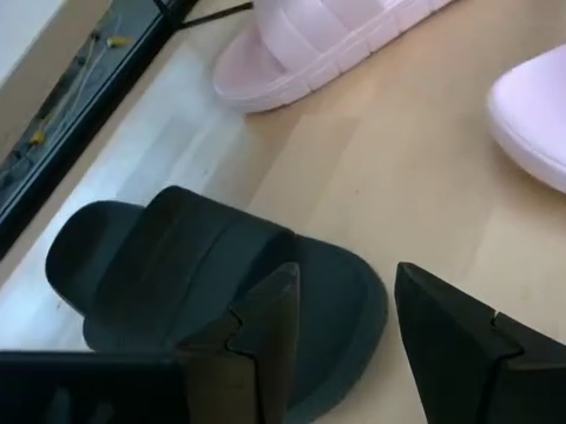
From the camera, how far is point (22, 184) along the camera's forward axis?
0.38 m

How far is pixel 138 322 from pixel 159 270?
0.077ft

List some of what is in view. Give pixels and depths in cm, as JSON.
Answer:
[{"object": "black slide", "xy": [210, 271], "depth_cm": 16.7}]

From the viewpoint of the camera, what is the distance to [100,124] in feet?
1.31

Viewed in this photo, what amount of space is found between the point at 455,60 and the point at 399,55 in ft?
0.13

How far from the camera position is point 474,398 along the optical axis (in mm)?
60

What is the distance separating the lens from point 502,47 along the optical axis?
22.2 centimetres

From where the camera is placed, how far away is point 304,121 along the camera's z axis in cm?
26.8

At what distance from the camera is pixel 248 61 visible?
296 millimetres

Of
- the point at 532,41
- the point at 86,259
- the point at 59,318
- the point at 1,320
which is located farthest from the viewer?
the point at 1,320

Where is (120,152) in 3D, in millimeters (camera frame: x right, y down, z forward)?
(-148, -54, 360)

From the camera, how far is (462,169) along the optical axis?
194 mm

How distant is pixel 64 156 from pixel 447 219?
0.36m

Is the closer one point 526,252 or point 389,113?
point 526,252

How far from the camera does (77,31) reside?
0.455ft

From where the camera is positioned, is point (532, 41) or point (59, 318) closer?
point (532, 41)

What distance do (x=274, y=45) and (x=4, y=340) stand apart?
293 millimetres

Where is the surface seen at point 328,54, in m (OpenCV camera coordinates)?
(0.031, -0.107, 0.258)
